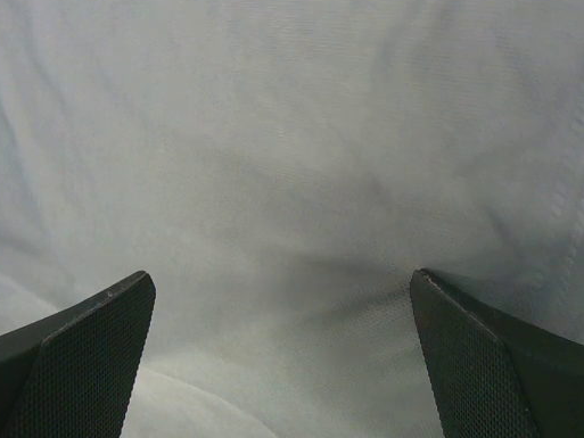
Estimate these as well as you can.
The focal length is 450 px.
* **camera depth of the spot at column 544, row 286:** 12.9 centimeters
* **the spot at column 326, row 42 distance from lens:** 15.3 centimeters
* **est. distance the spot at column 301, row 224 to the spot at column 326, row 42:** 6.6 centimeters
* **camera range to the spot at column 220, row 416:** 21.6 centimeters
